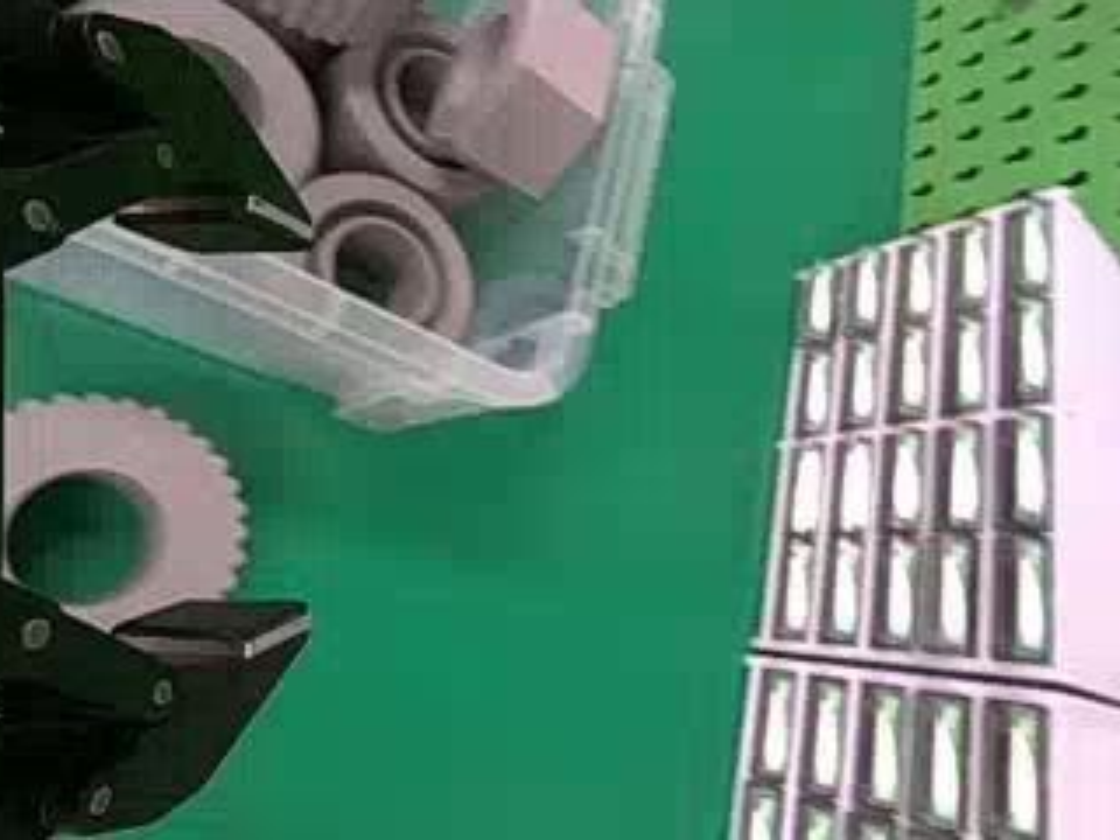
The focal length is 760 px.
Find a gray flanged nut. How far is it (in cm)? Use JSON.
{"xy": [348, 197], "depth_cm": 35.2}
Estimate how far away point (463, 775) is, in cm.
40.9
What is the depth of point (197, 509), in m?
0.298
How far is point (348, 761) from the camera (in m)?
0.370
